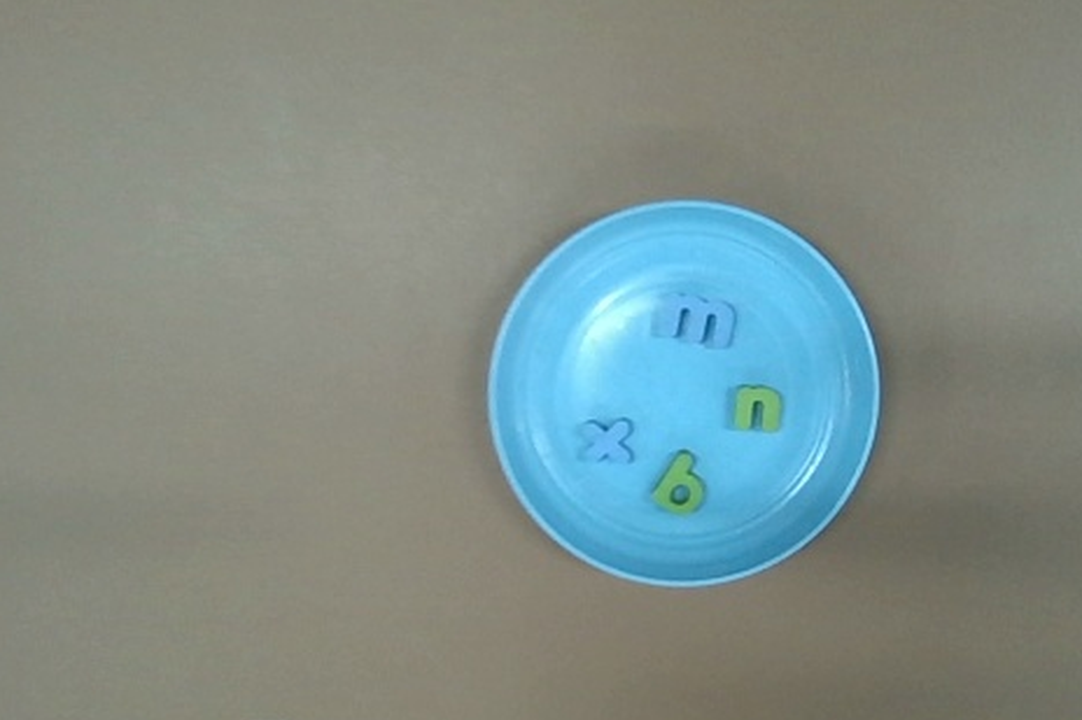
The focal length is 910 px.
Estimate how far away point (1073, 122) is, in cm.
46.3
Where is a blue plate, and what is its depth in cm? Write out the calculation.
Position in the image: (684, 376)
Edge pixels: (547, 530), (821, 257)
Apparent span = √((821 - 547)² + (530 - 257)²) = 387 px
Actual span ≈ 20.0 cm
Distance from the camera = focal length · actual span / apparent span = 910 · 20.0 / 387 = 47.0 cm
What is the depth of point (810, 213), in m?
0.47
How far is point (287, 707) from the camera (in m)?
0.53
